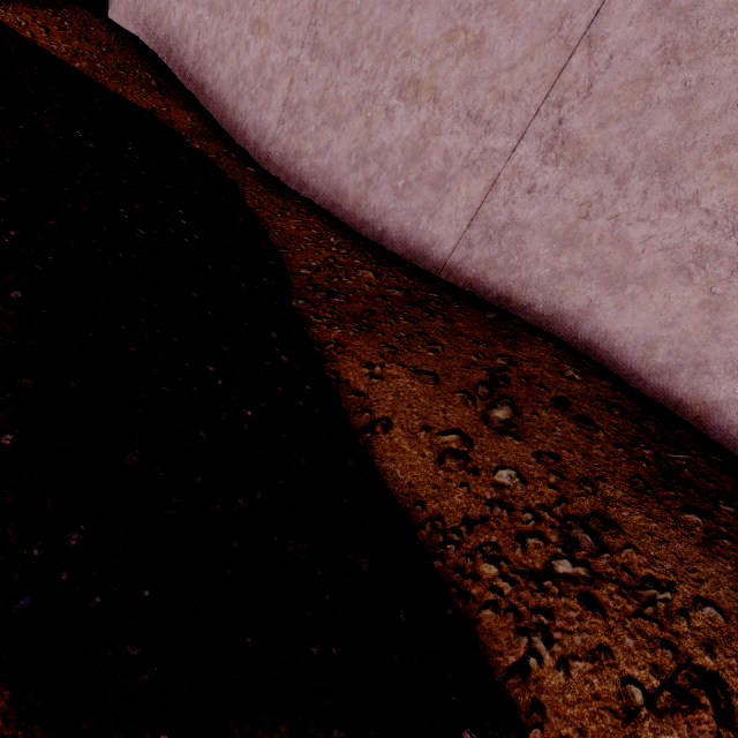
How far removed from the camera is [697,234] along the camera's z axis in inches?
98.8

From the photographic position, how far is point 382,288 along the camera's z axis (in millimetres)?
3404

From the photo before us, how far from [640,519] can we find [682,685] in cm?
61

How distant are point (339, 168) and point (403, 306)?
2781 mm

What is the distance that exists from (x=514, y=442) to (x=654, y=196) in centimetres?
218

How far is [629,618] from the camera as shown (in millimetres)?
1396

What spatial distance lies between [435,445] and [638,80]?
3.08 meters

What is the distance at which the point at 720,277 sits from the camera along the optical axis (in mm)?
2441

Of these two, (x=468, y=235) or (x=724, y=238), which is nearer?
(x=724, y=238)

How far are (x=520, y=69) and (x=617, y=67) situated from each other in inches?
31.8

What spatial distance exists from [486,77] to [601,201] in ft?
5.59

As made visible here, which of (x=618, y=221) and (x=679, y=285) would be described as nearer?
(x=679, y=285)

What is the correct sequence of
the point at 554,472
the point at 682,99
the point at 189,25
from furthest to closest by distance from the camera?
the point at 189,25
the point at 682,99
the point at 554,472

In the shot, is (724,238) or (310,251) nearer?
(724,238)

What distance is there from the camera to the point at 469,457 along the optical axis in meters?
1.91

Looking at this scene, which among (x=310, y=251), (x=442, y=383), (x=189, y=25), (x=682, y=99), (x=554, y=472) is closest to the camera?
(x=554, y=472)

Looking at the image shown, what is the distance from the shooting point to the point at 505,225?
3398 mm

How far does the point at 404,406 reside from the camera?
216 centimetres

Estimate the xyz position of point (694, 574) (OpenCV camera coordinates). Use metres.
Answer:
(1.33, 0.84, 1.51)

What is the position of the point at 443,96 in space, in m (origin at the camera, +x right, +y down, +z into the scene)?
(0.76, -2.80, 3.79)

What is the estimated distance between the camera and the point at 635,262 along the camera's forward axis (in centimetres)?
275

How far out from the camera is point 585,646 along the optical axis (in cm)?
135

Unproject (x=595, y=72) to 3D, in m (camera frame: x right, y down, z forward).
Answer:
(1.77, -2.31, 2.88)
